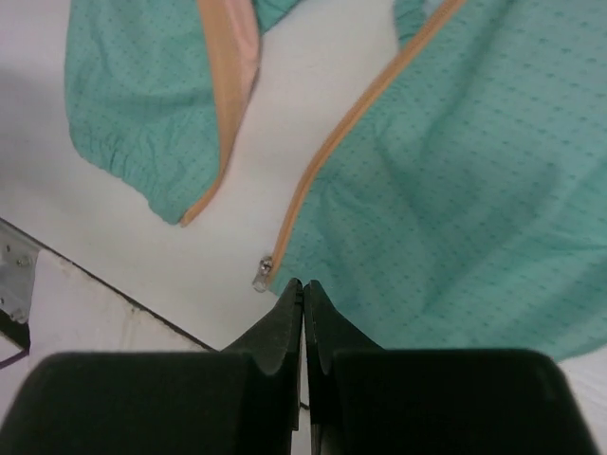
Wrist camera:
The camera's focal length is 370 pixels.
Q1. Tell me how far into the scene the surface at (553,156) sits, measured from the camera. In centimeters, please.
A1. 14.8 centimeters

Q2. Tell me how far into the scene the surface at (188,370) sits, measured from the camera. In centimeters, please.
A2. 3.3 centimeters

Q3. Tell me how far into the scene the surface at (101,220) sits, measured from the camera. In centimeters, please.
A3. 32.1 centimeters

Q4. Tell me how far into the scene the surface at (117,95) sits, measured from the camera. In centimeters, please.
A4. 28.0 centimeters

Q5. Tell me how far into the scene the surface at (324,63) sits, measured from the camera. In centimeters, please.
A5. 22.6 centimeters

